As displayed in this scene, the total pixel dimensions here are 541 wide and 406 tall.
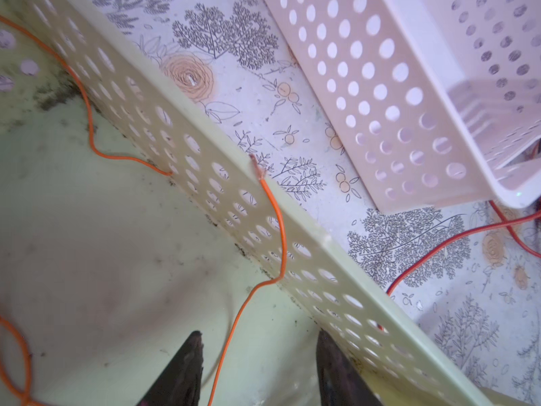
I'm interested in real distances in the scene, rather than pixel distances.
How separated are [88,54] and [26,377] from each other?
149mm

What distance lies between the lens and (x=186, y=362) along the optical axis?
0.234ft

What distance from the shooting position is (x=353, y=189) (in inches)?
7.65

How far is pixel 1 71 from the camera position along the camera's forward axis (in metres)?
0.117

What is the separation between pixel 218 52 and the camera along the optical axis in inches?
7.25

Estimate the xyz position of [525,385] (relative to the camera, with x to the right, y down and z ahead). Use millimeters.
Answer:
(223, 149, 201)

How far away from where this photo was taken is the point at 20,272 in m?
0.114

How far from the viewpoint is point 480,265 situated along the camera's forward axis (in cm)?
21.6

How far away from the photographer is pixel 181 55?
174 mm

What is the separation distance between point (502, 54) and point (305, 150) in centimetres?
22.8

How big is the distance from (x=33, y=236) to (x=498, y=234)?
1.227 ft

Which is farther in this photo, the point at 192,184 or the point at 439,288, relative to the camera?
the point at 439,288

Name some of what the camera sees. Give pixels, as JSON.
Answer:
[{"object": "single orange cable", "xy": [281, 228]}]

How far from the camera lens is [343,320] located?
0.375ft

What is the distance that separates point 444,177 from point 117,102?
0.183m

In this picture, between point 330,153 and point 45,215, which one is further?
point 330,153

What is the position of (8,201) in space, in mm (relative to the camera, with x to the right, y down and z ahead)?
(-146, -1, 120)

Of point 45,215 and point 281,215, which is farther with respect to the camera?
point 45,215
